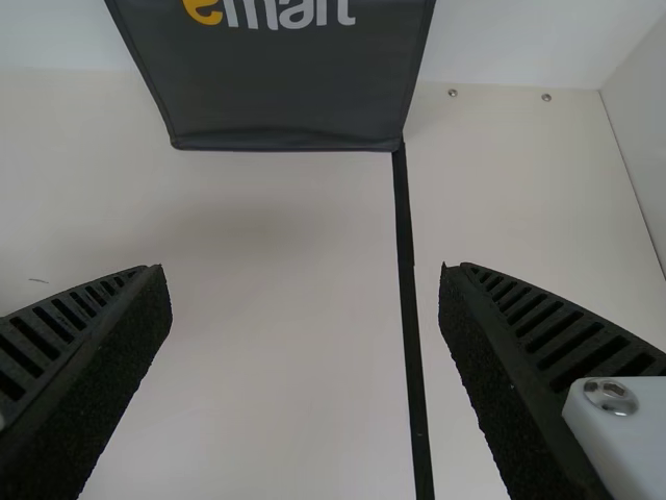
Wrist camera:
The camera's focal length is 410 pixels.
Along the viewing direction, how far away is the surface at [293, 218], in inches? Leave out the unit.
19.4

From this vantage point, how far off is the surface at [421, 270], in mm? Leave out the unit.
472

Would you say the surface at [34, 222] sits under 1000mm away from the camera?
yes

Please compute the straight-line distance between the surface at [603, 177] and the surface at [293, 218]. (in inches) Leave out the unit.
16.4

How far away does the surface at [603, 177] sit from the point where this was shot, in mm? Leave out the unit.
542

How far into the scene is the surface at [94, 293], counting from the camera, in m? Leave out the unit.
0.096

